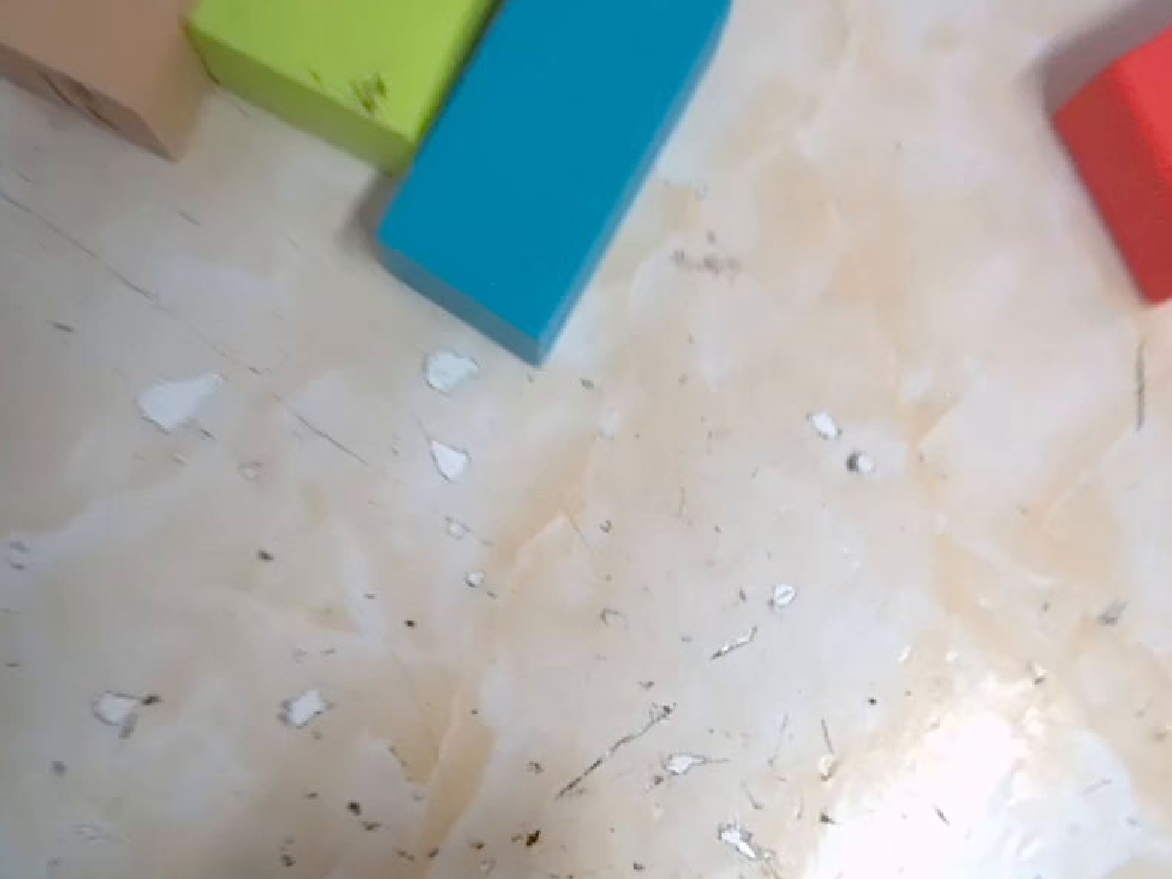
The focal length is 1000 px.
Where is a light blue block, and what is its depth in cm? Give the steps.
Position in the image: (538, 155)
Endpoints: (463, 75), (645, 177)
Apparent span = √((645 − 463)² + (177 − 75)²) = 209 px
Actual span ≈ 2.5 cm
Depth = focal length × actual span / apparent span = 1000 × 2.5 / 209 = 12.0 cm
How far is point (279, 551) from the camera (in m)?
0.131
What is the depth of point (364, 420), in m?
0.133
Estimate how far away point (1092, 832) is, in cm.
14.1
